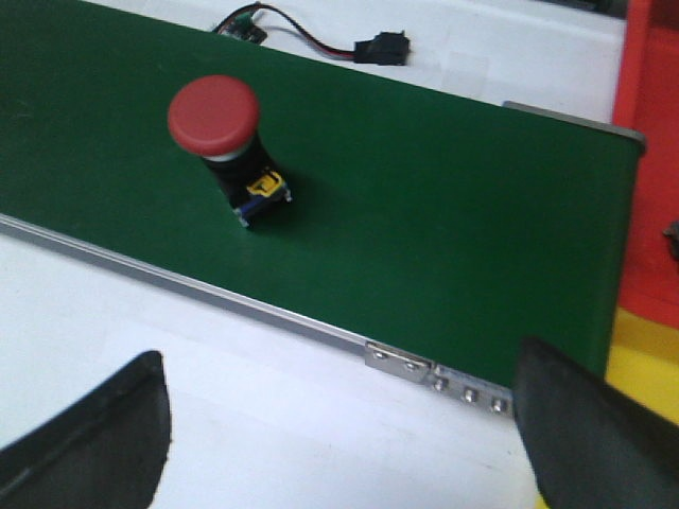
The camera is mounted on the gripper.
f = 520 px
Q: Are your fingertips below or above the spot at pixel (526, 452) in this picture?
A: The fingertips appear above the spot at pixel (526, 452) in the picture.
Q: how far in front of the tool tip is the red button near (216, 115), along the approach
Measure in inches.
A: About 4.9 inches.
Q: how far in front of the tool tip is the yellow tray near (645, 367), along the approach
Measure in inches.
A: About 6.5 inches.
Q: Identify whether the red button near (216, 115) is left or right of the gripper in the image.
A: Pretty sure it's left.
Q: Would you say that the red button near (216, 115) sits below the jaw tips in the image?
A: No.
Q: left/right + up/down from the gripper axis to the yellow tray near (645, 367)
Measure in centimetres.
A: The gripper should go 17.5 centimetres to the right and 10.4 centimetres down.
